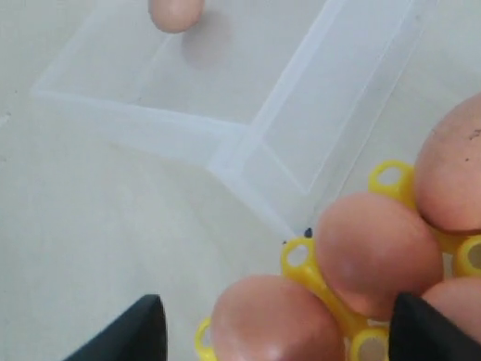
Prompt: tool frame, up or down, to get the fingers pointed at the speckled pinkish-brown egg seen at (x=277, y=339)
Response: Down.

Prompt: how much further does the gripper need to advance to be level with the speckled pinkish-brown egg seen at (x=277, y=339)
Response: Roughly 2.3 cm.

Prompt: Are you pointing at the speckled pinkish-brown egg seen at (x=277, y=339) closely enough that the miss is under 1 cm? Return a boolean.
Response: False

